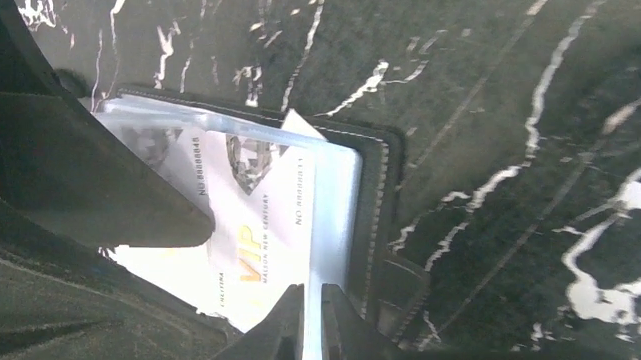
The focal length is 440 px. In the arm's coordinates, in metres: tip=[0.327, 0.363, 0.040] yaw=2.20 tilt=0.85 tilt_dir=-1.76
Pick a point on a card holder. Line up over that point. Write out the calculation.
Card holder: at (389, 281)
Spot straight below the gripper: (342, 275)
Offset right in the picture ≈ 0.018 m
Offset up in the picture ≈ 0.001 m
Picture right, in the arm's axes = (cos(yaw), sin(yaw)) = (cos(2.20), sin(2.20)) = (-0.589, 0.808)
Picture up, in the arm's axes = (-sin(yaw), cos(yaw)) = (-0.808, -0.589)
Move = offset right · picture right + offset up · picture up = 0.018 · (-0.589, 0.808) + 0.001 · (-0.808, -0.589) = (-0.011, 0.014) m
Goal = tip + move = (0.327, 0.363) + (-0.011, 0.014) = (0.316, 0.377) m
Distance to move = √((-0.011)² + 0.014²) = 0.018 m
Lined up already (within 0.02 m)? 0.018 < 0.02, so yes
